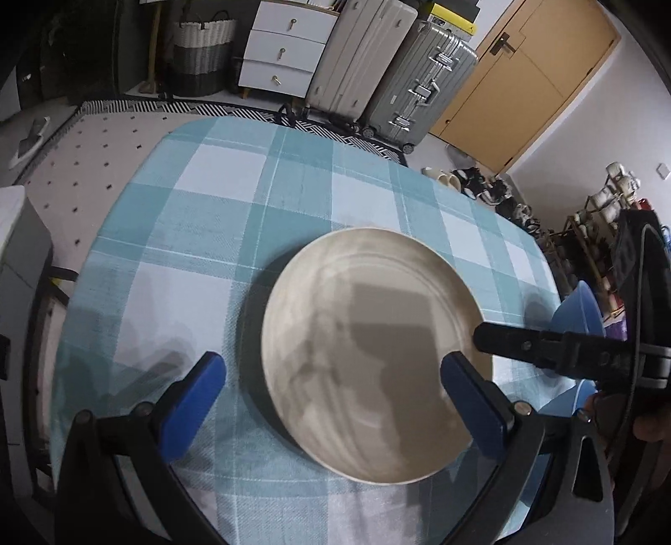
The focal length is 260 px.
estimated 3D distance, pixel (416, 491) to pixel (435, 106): 142.3 centimetres
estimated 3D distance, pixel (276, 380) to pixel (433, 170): 139.6 centimetres
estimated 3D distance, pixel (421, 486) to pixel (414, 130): 143.5 centimetres
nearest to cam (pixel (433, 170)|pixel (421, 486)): pixel (421, 486)
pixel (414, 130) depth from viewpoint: 116.0 centimetres
